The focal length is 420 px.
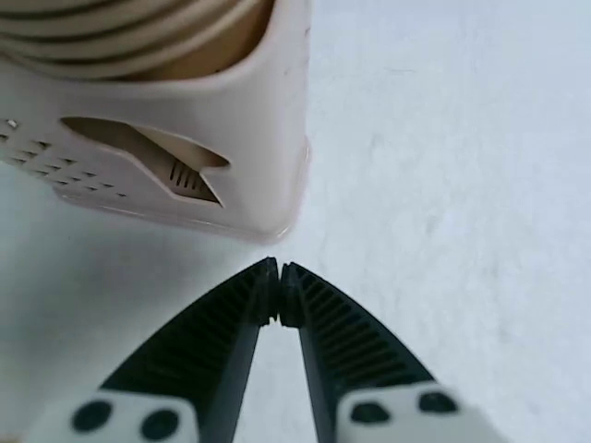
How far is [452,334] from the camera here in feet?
0.719

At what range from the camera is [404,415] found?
0.075m

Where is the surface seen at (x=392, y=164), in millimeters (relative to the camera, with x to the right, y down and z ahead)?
(52, -33, 243)

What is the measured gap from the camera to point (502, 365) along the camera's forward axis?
8.47 inches

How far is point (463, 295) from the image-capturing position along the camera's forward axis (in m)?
0.224

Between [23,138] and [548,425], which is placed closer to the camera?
[23,138]

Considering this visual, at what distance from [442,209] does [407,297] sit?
54 millimetres

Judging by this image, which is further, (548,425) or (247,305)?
(548,425)

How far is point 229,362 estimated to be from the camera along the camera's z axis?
92mm

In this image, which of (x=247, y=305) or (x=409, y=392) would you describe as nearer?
(x=409, y=392)

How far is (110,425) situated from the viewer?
71 mm

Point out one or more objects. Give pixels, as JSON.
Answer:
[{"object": "cup rims", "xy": [138, 28]}, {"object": "basket", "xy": [230, 138]}]

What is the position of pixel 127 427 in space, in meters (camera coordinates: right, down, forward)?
(-0.030, 0.035, 0.071)

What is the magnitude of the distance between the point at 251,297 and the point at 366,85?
0.182m

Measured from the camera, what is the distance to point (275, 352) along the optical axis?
8.66 inches

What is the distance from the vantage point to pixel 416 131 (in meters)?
0.248

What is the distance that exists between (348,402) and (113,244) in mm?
198
